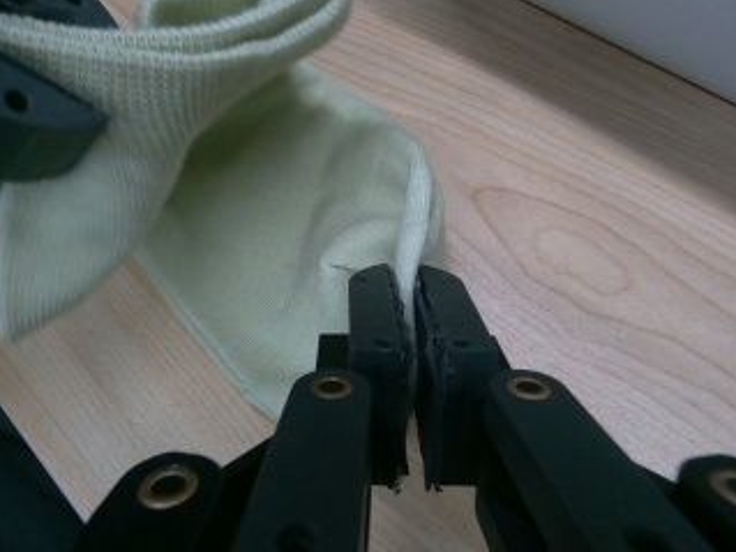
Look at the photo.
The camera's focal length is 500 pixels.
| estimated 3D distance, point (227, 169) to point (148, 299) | 1.7 inches. |
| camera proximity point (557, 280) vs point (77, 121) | Point (77, 121). |
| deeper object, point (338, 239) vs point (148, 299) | Point (148, 299). |
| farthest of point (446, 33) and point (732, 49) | Point (446, 33). |
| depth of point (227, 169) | 5.4 inches. |
